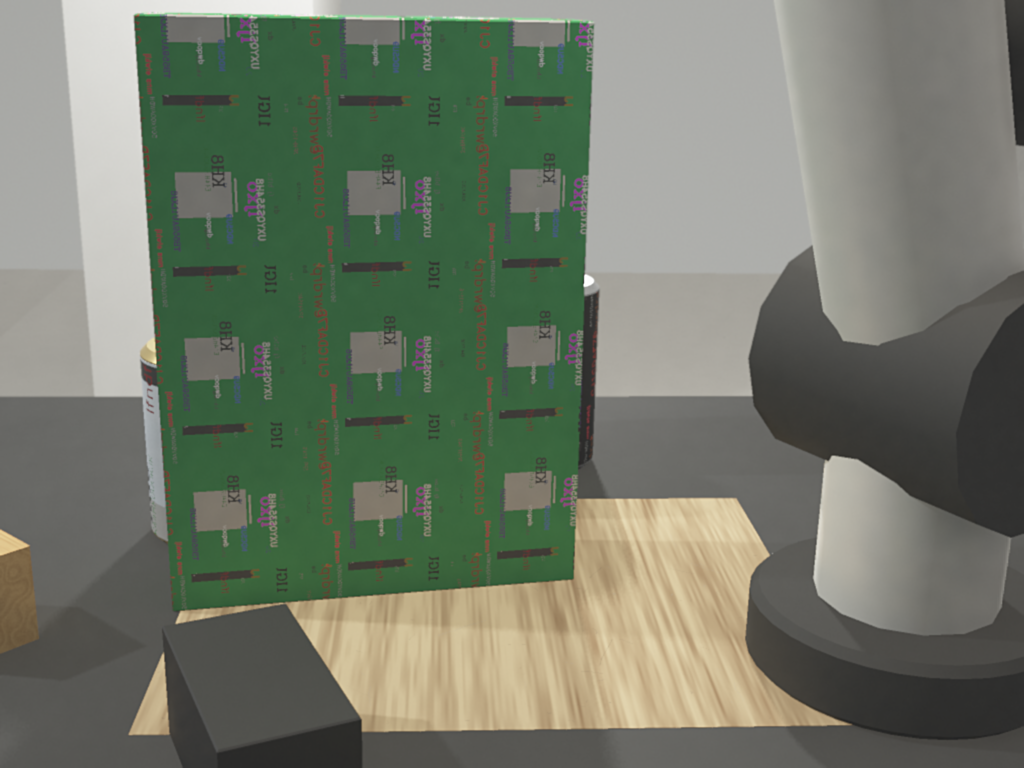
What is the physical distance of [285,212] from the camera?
0.58m

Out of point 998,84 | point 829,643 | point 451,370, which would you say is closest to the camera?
point 998,84

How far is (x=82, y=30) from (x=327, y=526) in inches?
62.88

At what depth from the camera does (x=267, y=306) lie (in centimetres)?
58.7

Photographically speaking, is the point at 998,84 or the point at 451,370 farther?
the point at 451,370

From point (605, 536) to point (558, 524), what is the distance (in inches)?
2.93

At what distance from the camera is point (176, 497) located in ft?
1.98

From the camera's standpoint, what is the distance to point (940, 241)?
0.48 meters

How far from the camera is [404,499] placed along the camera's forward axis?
0.63 meters

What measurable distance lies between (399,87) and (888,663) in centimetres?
32.7

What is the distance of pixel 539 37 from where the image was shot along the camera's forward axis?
0.58 m

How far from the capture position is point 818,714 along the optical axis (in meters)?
0.54

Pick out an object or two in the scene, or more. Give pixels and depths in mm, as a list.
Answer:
- block (255, 695): 455 mm

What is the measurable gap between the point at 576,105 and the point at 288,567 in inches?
10.45

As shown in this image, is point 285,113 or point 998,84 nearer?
point 998,84

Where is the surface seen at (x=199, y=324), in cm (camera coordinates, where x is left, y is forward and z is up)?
(14.4, 58.2, 2.7)

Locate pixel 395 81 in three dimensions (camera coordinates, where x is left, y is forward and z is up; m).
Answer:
(0.053, 0.569, 0.137)

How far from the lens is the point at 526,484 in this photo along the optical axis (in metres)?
0.64
